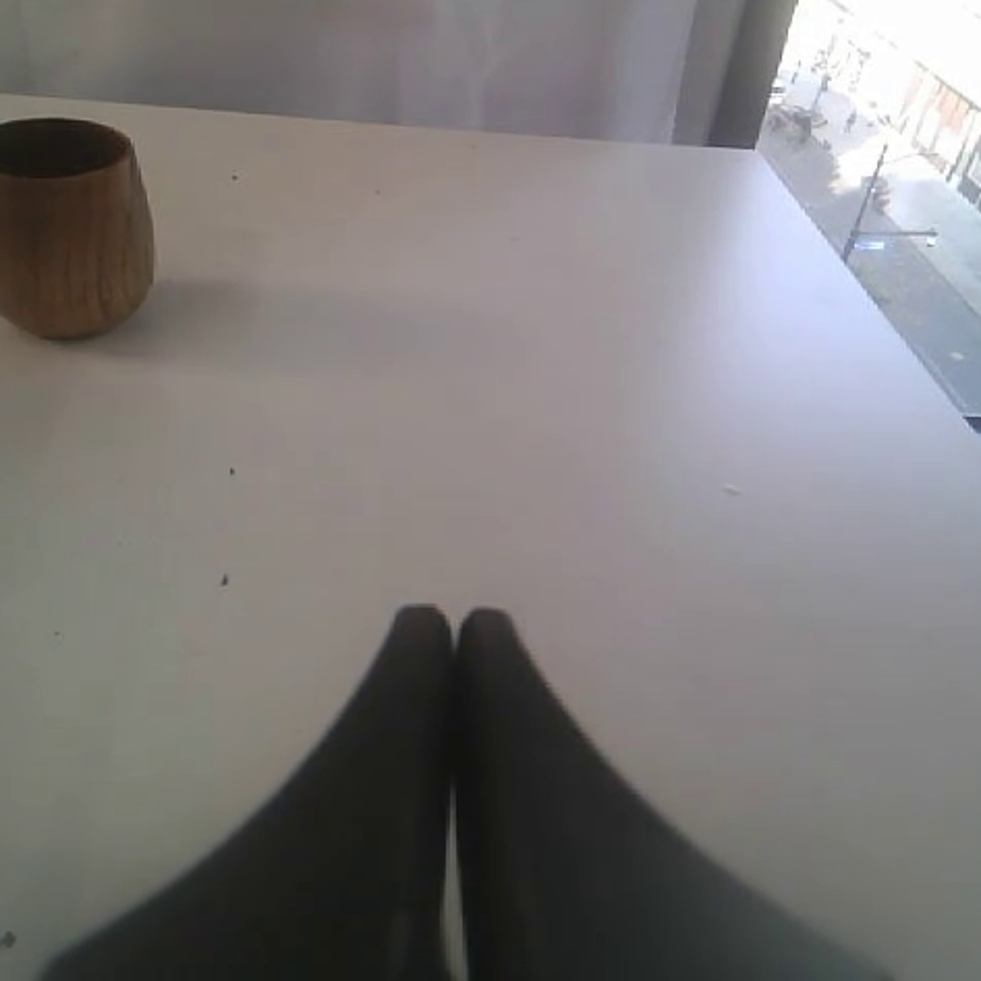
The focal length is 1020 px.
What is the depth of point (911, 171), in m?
2.313
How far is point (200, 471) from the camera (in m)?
0.395
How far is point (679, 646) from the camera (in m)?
0.342
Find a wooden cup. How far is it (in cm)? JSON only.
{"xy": [57, 212], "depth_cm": 41.0}
